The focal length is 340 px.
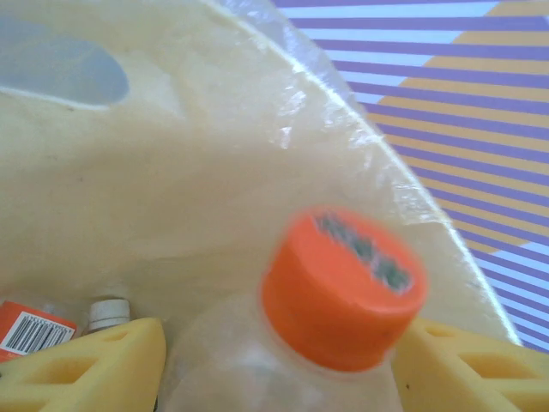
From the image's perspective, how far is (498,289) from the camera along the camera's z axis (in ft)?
0.542

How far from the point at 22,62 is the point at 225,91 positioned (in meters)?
0.055

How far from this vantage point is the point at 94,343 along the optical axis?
0.074 m

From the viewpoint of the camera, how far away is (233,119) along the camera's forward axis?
105 millimetres

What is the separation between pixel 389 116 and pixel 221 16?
101mm

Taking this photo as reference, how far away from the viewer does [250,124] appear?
0.105m

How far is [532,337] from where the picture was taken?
6.56 inches

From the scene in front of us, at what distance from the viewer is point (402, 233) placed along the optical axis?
4.23 inches

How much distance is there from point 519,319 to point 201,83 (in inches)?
7.25

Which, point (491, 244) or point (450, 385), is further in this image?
point (491, 244)

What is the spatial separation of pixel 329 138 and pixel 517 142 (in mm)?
84

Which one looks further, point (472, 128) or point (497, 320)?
point (472, 128)

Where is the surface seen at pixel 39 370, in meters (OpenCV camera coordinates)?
(-0.045, 0.032, 0.066)

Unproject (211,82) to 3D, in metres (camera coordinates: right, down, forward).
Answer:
(-0.017, -0.036, 0.097)

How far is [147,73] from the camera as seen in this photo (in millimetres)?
99

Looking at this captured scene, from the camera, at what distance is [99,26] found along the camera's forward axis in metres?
0.083

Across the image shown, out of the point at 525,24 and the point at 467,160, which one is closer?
the point at 525,24

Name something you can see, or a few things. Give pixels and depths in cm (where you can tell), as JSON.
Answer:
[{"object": "orange-capped bottle", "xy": [343, 287]}, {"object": "bin wall", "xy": [171, 172], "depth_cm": 12.8}, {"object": "orange-labelled bottle", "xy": [30, 330]}]
